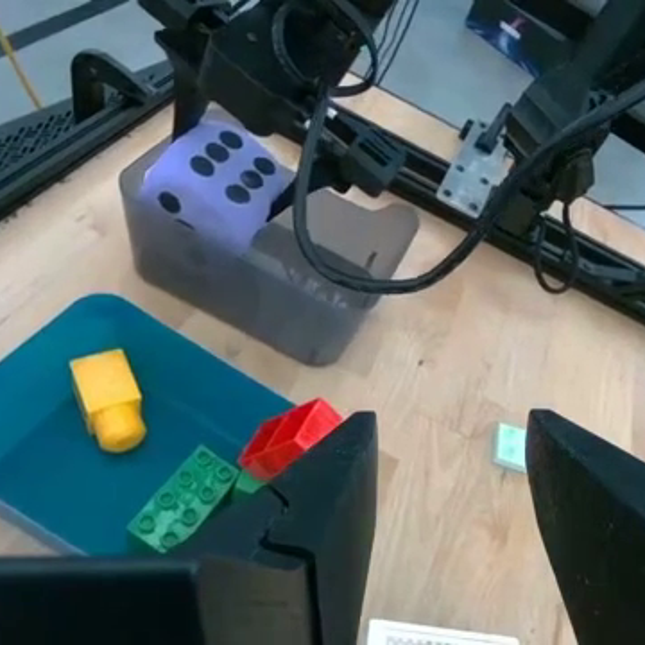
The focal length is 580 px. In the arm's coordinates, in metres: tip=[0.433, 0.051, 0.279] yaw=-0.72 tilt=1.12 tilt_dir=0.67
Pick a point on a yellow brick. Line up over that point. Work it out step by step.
Yellow brick: at (108, 398)
Spot straight below the gripper: below the image
Offset right in the image ≈ -0.104 m
Offset up in the image ≈ 0.141 m
Image right, in the arm's axes = (cos(yaw), sin(yaw)) = (cos(-0.72), sin(-0.72)) = (0.752, -0.659)
Image up, in the arm's axes = (-sin(yaw), cos(yaw)) = (0.659, 0.752)
Move = offset right * image right + offset up * image up = -0.104 * (0.752, -0.659) + 0.141 * (0.659, 0.752) = (0.015, 0.175) m
New position = tip + move = (0.433, 0.051) + (0.015, 0.175) = (0.448, 0.226) m
Distance to move = sqrt(0.015^2 + 0.175^2) = 0.176 m
Lined up already (within 0.02 m)? 0.176 >= 0.02, so no
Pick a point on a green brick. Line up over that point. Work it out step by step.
Green brick: at (185, 498)
Spot straight below the gripper: below the image
Offset right in the image ≈ -0.046 m
Offset up in the image ≈ 0.094 m
Image right, in the arm's axes = (cos(yaw), sin(yaw)) = (cos(-0.72), sin(-0.72)) = (0.752, -0.659)
Image up, in the arm's axes = (-sin(yaw), cos(yaw)) = (0.659, 0.752)
Move = offset right * image right + offset up * image up = -0.046 * (0.752, -0.659) + 0.094 * (0.659, 0.752) = (0.027, 0.101) m
New position = tip + move = (0.433, 0.051) + (0.027, 0.101) = (0.460, 0.152) m
Distance to move = sqrt(0.027^2 + 0.101^2) = 0.105 m
Lined up already (within 0.02 m)? 0.105 >= 0.02, so no
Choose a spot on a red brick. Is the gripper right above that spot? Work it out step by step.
Red brick: at (292, 436)
Spot straight below the gripper: below the image
Offset right in the image ≈ 0.000 m
Offset up in the image ≈ 0.105 m
Image right, in the arm's axes = (cos(yaw), sin(yaw)) = (cos(-0.72), sin(-0.72)) = (0.752, -0.659)
Image up, in the arm's axes = (-sin(yaw), cos(yaw)) = (0.659, 0.752)
Move = offset right * image right + offset up * image up = 0.000 * (0.752, -0.659) + 0.105 * (0.659, 0.752) = (0.069, 0.079) m
New position = tip + move = (0.433, 0.051) + (0.069, 0.079) = (0.502, 0.130) m
Distance to move = sqrt(0.069^2 + 0.079^2) = 0.105 m
Lined up (within 0.02 m)? 0.105 >= 0.02, so no
